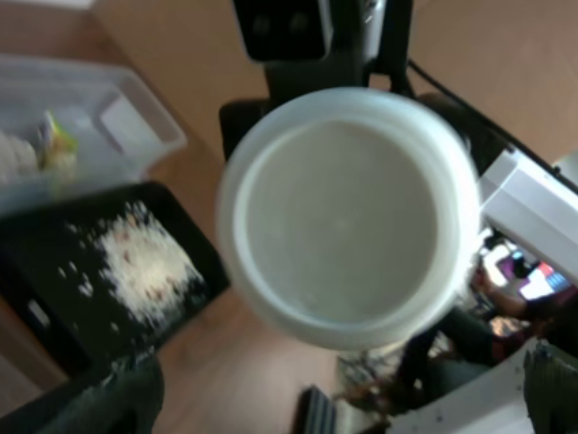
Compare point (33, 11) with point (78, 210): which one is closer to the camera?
Point (78, 210)
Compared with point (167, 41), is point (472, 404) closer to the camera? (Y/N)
Y
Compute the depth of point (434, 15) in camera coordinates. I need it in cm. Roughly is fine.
About 79 cm
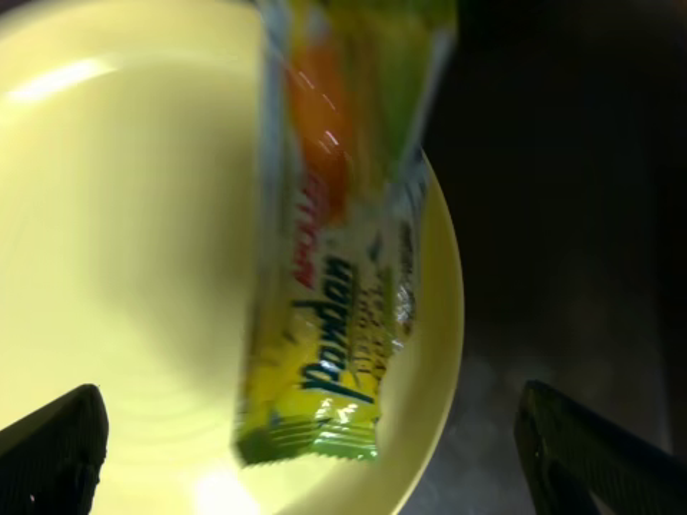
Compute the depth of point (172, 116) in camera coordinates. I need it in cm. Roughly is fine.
About 15 cm
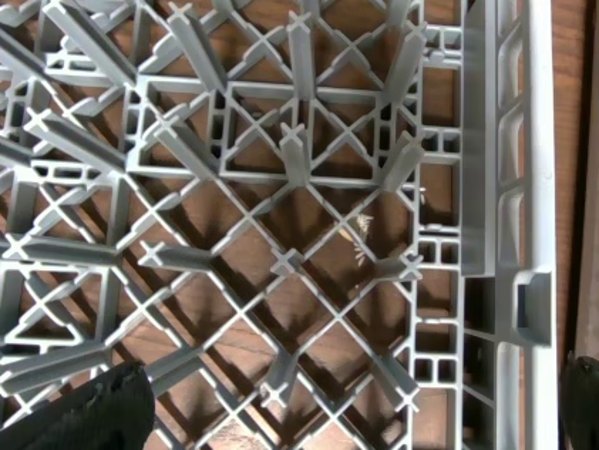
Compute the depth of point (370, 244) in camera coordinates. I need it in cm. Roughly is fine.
About 28 cm
